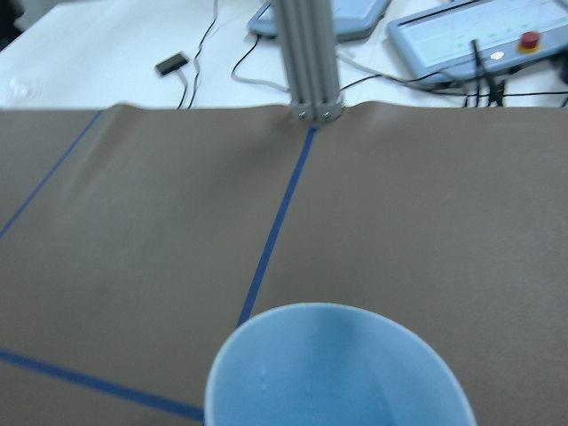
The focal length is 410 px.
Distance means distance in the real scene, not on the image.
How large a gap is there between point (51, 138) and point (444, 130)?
2.149 ft

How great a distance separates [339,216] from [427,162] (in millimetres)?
122

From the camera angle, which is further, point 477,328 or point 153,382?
point 153,382

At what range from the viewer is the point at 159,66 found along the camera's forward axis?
899 millimetres

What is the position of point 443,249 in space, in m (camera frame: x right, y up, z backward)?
(0.154, -0.037, -0.397)

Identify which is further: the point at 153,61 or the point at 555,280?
the point at 153,61

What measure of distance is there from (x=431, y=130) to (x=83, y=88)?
780 mm

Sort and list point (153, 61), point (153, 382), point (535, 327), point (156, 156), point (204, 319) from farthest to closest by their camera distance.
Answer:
1. point (153, 61)
2. point (156, 156)
3. point (204, 319)
4. point (153, 382)
5. point (535, 327)

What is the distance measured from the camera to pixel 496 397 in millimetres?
306

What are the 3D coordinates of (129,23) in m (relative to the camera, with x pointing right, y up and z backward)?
(-0.412, 0.500, -1.087)

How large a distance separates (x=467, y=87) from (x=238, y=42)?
1.629 ft

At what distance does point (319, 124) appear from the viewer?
0.569 metres

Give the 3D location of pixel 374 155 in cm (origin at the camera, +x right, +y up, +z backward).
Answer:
(11.0, 6.8, -50.0)

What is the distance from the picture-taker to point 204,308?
41.9cm

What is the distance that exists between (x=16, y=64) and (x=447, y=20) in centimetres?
107.9

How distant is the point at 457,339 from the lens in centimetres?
34.0

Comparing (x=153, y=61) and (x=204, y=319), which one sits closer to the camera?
(x=204, y=319)

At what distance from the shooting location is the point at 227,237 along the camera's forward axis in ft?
1.555

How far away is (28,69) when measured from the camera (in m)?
1.054

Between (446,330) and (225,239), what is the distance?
0.822 ft

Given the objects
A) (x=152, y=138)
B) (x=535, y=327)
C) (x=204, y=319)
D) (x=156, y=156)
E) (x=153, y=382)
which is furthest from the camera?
(x=152, y=138)

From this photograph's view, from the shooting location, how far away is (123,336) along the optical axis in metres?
0.421

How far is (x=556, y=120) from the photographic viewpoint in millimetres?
464
